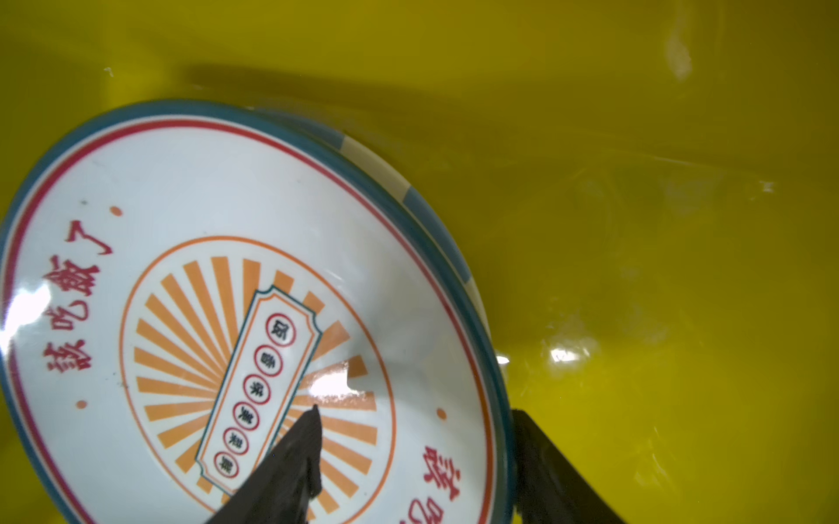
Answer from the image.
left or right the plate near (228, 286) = left
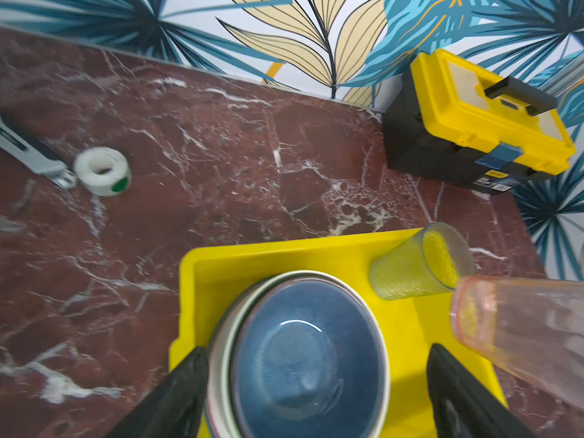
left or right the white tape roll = left
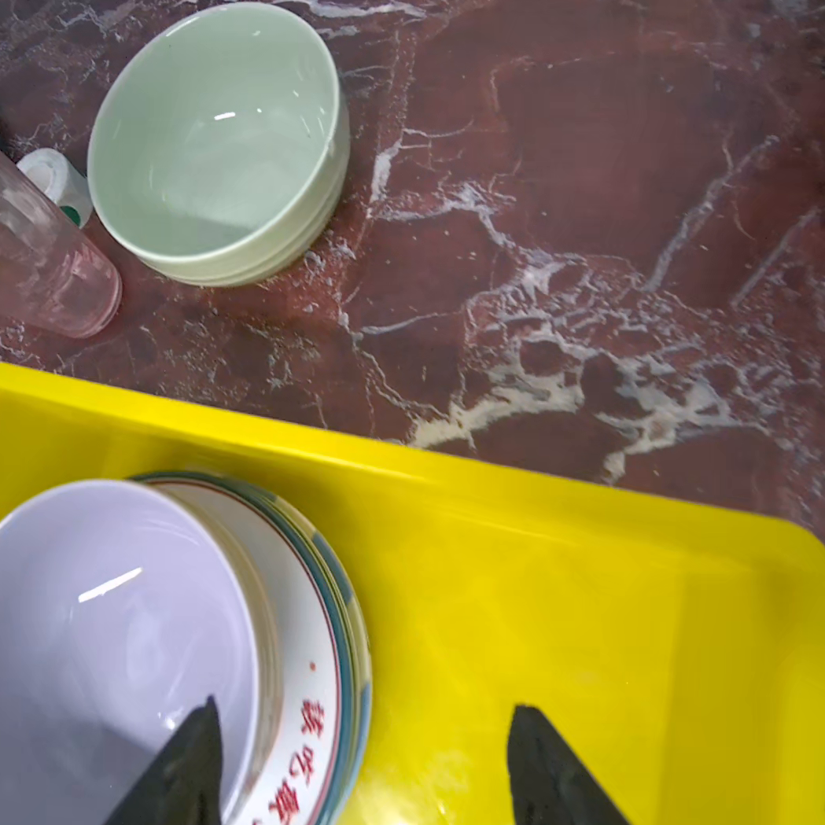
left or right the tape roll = left
